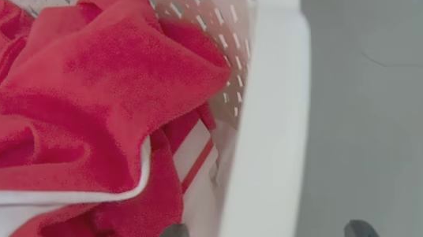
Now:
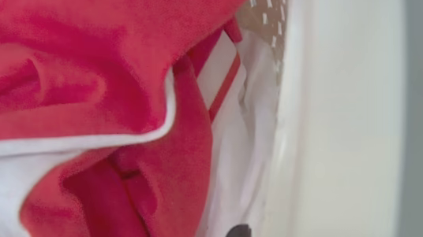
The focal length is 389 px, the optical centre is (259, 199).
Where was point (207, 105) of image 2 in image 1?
[180, 177]
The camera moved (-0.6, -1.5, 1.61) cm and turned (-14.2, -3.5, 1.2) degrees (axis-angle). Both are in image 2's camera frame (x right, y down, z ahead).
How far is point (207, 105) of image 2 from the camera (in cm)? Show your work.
Match in image 1: (180, 177)
Lens distortion: small
Without the rotation = (180, 177) rotated by (14.2, 3.5, -1.2) degrees = (200, 79)
Disparity in y = 79 - 105 = -26 px
Pixels from centre = 79 - 199 = -120 px
Depth = (focal length · move down - pixels from centre · move ahead) / disparity = (389 · (-1.5) - (-120) · 1.61) / (-26) = (-583.5 - (-193.2)) / (-26) = -390.3 / (-26) = 15.0 cm
